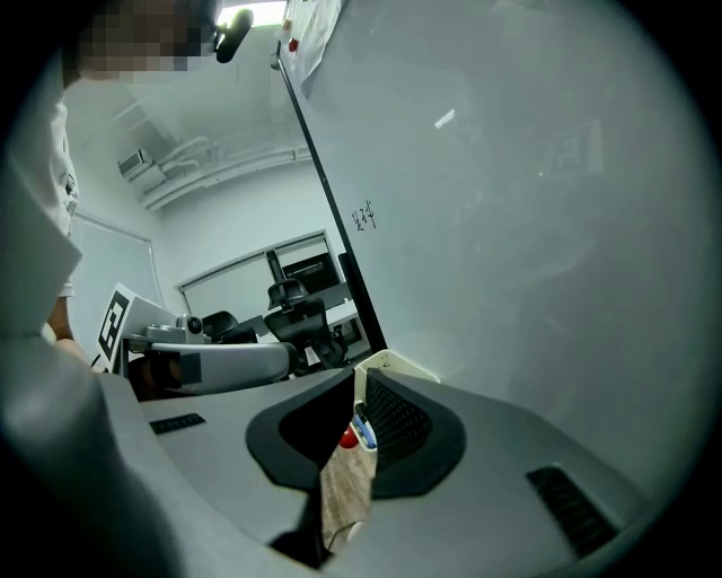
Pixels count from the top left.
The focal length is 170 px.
farthest of pixel x=230, y=196 and pixel x=489, y=222 ... pixel x=230, y=196
farthest of pixel x=510, y=198 and pixel x=445, y=211 ... pixel x=445, y=211
farthest of pixel x=458, y=322 and pixel x=360, y=316 ... pixel x=360, y=316
depth at pixel x=392, y=259 ... 169 millimetres
